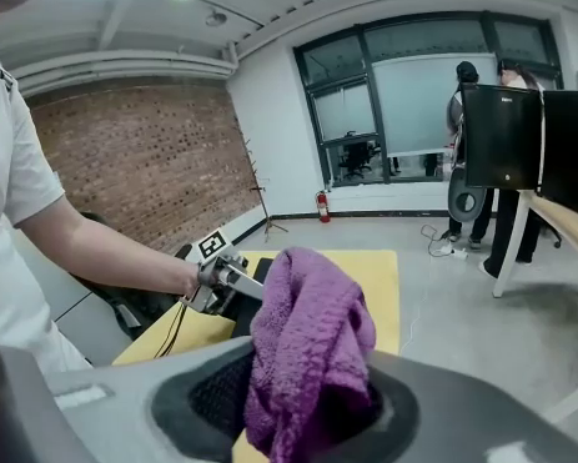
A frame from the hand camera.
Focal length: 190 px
Could you check which is nearer to the camera, pixel <408, 262> or pixel <210, 226>? Reply in plain English.
Of pixel <408, 262> and pixel <210, 226>, nearest the camera position is pixel <408, 262>.
How much deeper does pixel <286, 99> sit in the image than pixel <136, 114>? Reply in plain English.
The range offset of pixel <286, 99> beyond pixel <136, 114> is 0.77 meters.
Give me the depth of pixel <131, 215>. Reply in plain English.
The camera depth at pixel <131, 215> is 1.53 meters.
What's the depth to pixel <150, 92>? Reply in plain English.
In camera coordinates, pixel <150, 92> has a depth of 1.58 meters.
Camera-to-pixel <290, 101> range? Reply in plain English.
Measured from the camera, pixel <290, 101> is 2.26 meters away.
How far is pixel <286, 99> away from pixel <210, 226>? Reply in plain English.
The vector from pixel <286, 99> to pixel <210, 226> has a length of 1.93 meters.
